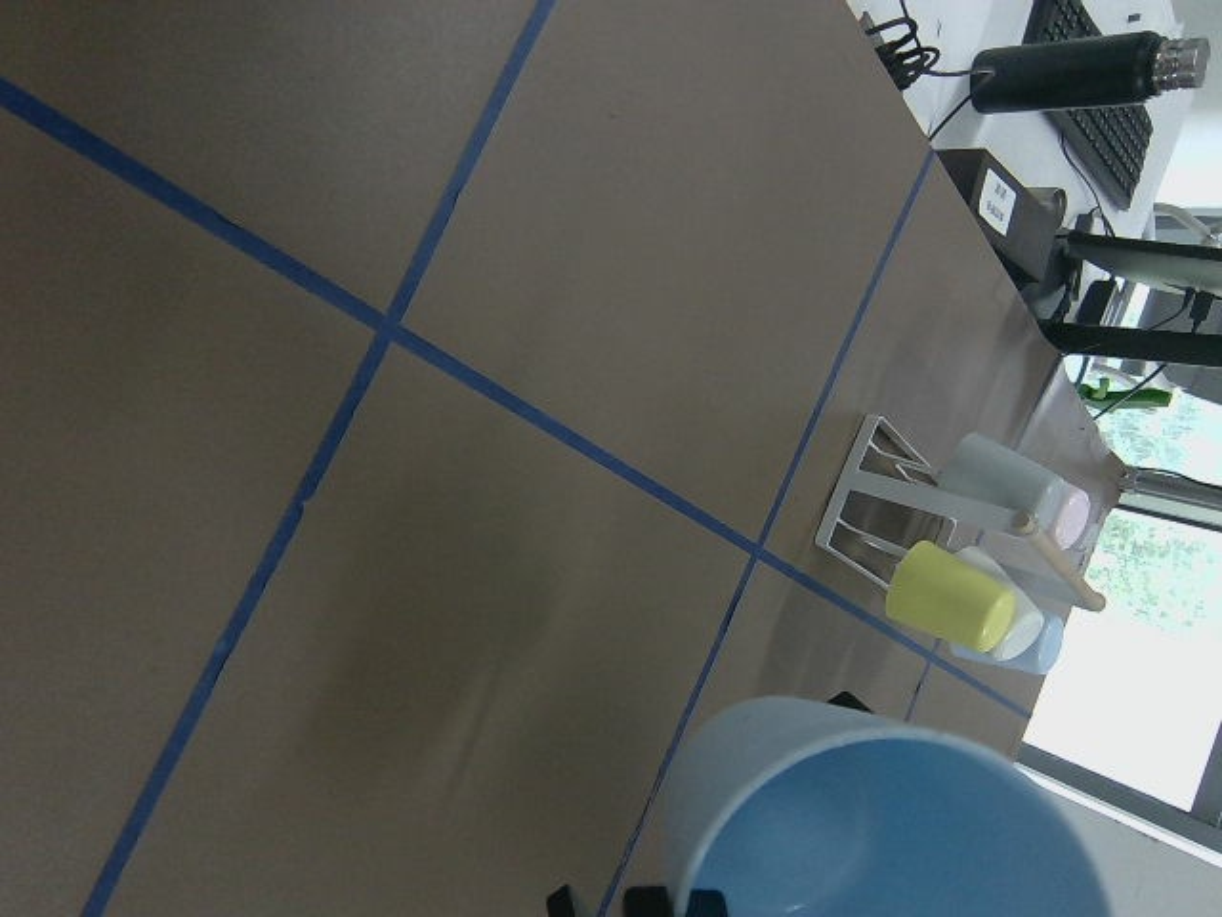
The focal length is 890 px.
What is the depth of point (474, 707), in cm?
57.3
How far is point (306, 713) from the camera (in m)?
0.49
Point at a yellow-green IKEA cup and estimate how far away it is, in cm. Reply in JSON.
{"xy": [940, 593], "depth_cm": 72.4}
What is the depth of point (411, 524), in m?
0.51
